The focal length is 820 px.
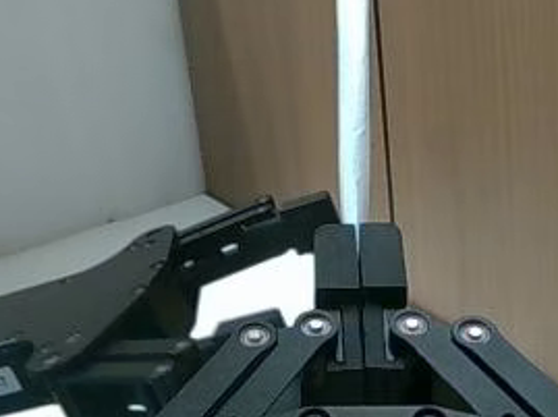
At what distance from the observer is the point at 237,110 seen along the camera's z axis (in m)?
0.876

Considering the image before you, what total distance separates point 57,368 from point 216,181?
0.741 metres

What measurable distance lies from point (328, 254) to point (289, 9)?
1.897ft

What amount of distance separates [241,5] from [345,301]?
2.196ft

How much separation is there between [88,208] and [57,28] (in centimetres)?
21.1

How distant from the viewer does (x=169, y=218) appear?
964 millimetres

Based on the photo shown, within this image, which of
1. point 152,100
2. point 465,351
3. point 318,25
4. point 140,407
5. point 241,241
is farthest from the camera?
point 152,100

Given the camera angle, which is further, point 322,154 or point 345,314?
point 322,154

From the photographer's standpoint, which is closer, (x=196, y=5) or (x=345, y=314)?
(x=345, y=314)

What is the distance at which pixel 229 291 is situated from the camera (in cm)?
76.5

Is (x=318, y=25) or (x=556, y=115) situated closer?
(x=556, y=115)

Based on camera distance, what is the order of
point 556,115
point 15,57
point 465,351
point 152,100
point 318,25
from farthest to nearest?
point 152,100, point 15,57, point 318,25, point 556,115, point 465,351

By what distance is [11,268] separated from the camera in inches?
35.09

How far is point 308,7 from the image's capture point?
2.272 feet

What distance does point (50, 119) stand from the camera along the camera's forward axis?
0.893 metres

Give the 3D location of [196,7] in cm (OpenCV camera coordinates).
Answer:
(-9.1, -22.2, 89.0)

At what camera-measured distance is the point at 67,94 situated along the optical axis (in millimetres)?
893

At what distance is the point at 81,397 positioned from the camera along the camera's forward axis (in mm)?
243

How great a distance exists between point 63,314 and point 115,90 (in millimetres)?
677

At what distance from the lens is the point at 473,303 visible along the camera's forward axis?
61.3 cm

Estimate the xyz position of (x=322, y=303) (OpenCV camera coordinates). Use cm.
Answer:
(0.9, 1.9, 16.8)

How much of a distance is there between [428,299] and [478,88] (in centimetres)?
19.7

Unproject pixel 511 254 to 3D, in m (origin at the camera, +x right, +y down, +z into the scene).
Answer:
(0.161, 0.031, 0.563)
